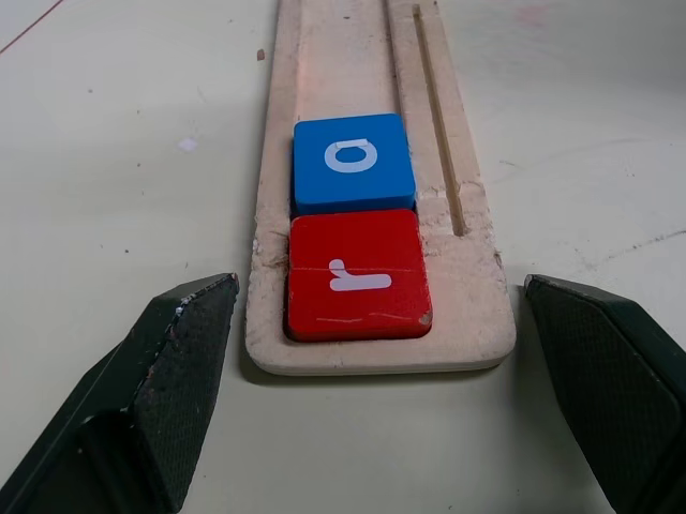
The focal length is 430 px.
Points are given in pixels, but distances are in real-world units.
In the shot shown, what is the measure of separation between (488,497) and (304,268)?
59 mm

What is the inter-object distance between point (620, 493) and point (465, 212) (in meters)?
0.07

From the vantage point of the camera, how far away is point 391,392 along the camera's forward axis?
9.4 cm

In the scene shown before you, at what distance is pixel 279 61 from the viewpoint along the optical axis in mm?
151

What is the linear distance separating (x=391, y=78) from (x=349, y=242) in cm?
8.0

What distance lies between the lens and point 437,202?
11.2cm

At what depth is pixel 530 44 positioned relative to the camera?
0.16 meters

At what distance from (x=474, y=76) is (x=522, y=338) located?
0.10 m

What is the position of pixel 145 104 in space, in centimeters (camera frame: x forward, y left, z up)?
(15.2, 7.2, 5.6)

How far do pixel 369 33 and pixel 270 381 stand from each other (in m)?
0.14

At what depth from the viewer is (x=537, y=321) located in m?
0.10

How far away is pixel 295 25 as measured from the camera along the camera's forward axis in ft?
0.54

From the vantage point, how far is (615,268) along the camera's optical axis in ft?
0.35

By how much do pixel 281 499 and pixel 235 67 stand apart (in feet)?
0.48

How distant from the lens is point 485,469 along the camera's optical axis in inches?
3.38

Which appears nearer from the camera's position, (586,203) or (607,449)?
(607,449)

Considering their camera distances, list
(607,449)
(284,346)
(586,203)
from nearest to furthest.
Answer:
(607,449) < (284,346) < (586,203)

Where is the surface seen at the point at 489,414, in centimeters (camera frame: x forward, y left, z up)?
(9.1, -3.1, -3.4)

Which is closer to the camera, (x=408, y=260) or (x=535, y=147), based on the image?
(x=408, y=260)

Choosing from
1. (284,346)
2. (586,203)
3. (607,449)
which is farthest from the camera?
(586,203)

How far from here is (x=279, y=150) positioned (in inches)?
4.93

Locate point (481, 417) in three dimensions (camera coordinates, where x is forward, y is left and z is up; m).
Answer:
(0.091, -0.029, -0.034)
